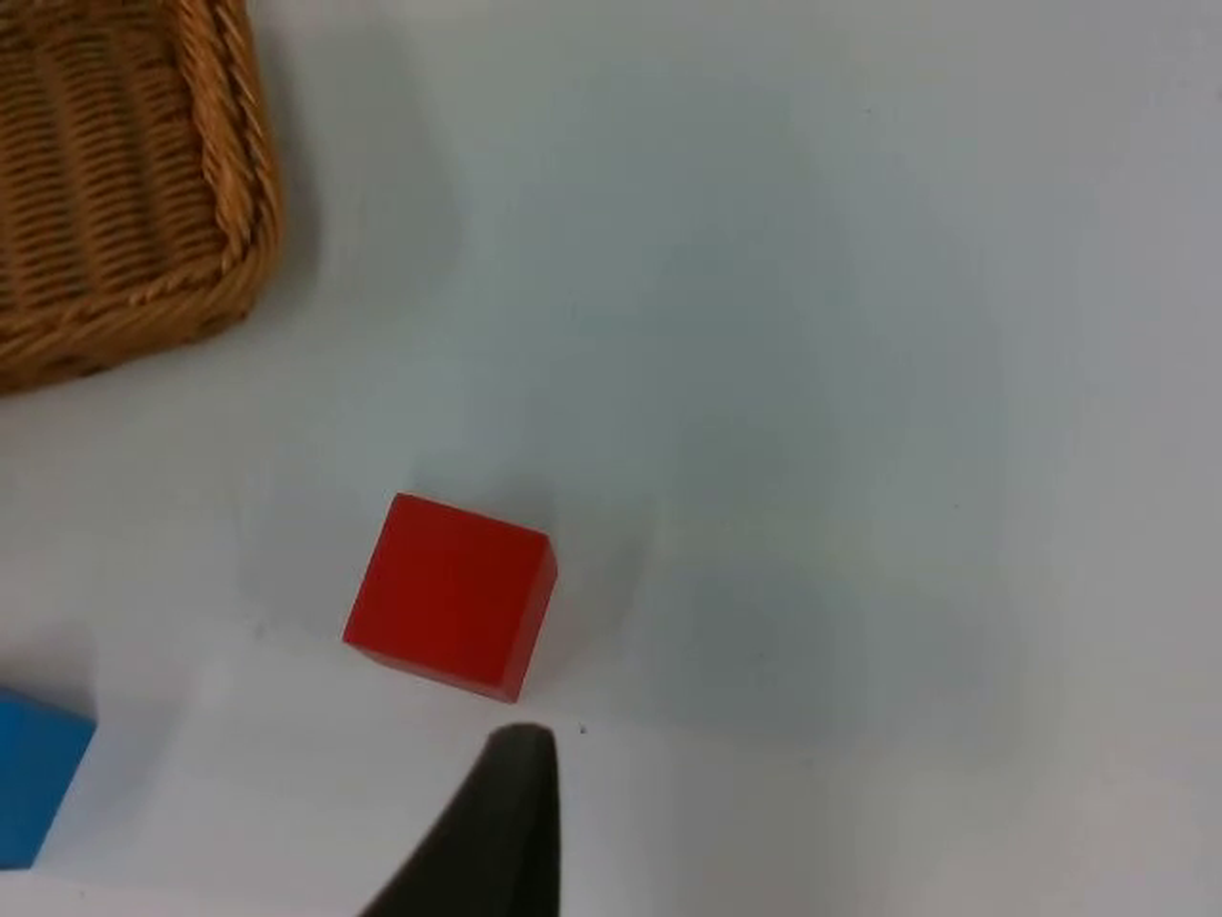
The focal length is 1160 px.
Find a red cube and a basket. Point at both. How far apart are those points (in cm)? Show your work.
Red cube: pixel (455, 591), depth ≈ 34.6 cm
Basket: pixel (138, 157), depth ≈ 43.1 cm
Offset in the image plane ≈ 19.8 cm
Depth offset = 43.1 - 34.6 = 8.5 cm
Distance = √(offset in the image plane² + depth offset²) = √(19.8² + 8.5²) = 21.5 cm
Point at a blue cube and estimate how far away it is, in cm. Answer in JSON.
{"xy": [44, 740], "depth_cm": 35.3}
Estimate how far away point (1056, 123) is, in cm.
44.9
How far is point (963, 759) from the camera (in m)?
0.38
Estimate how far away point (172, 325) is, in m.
0.37
